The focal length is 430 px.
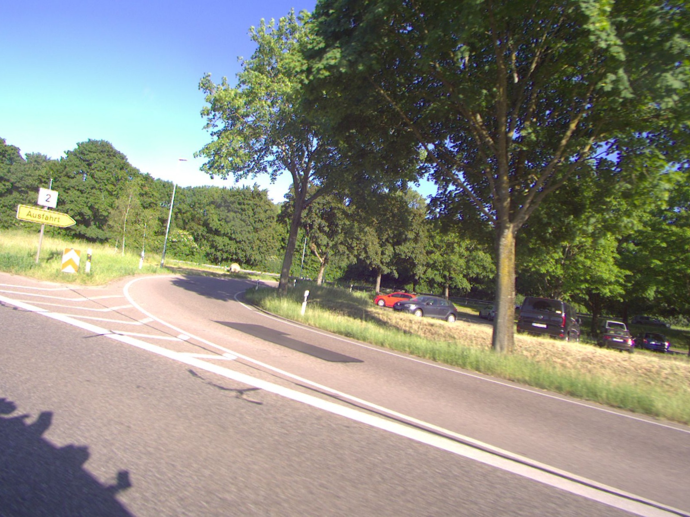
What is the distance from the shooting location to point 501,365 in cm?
970

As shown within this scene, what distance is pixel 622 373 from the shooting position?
35.4ft

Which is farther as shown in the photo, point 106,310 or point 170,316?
point 170,316

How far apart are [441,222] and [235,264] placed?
50.8 meters

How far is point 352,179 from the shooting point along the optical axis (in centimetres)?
1767

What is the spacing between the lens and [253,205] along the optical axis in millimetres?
74859

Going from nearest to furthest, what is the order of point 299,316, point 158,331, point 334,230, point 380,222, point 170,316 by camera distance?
1. point 158,331
2. point 170,316
3. point 299,316
4. point 380,222
5. point 334,230

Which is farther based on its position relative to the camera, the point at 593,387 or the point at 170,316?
the point at 170,316

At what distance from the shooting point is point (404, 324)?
50.9 feet

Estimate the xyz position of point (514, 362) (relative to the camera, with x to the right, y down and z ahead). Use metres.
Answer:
(3.87, 2.30, 9.85)

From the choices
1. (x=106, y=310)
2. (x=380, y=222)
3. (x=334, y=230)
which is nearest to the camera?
(x=106, y=310)

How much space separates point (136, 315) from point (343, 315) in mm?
9714

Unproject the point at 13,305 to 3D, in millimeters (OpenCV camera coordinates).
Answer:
(-6847, 933, 8495)

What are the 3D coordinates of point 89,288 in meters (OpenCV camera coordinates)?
(-8.09, 0.92, 13.15)

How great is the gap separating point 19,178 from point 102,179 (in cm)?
1154

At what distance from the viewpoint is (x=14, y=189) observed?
214 ft

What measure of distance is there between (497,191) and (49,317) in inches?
433

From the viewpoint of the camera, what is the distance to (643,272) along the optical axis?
31.5 metres

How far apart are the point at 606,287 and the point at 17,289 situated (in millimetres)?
33073

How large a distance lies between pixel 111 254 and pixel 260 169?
45.4 ft

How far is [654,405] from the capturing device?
7.85 m

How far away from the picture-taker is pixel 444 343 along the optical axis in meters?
11.2

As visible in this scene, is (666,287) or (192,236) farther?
(192,236)
